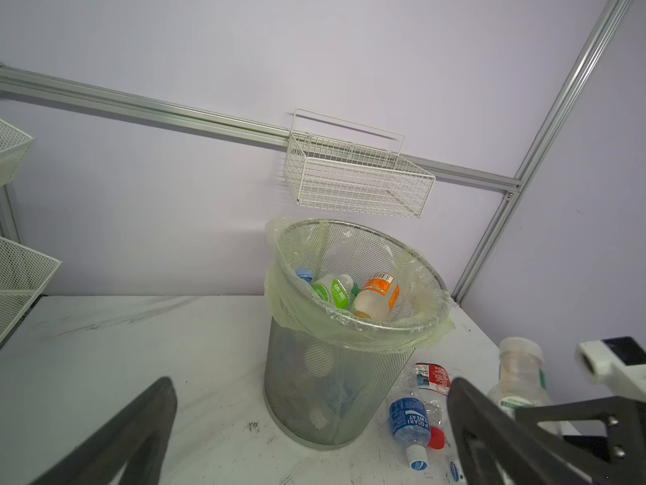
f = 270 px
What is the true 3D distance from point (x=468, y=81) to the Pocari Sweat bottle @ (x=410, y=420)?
66.9 centimeters

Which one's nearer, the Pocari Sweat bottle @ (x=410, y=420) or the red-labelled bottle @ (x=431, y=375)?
the Pocari Sweat bottle

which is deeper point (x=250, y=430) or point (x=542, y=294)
point (x=542, y=294)

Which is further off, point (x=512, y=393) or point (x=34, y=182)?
point (x=34, y=182)

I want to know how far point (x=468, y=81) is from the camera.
62.2 centimeters

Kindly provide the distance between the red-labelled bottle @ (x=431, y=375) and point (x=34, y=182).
85.4 centimeters

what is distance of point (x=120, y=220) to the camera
55.5 centimeters

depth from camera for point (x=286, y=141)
55.9 centimeters

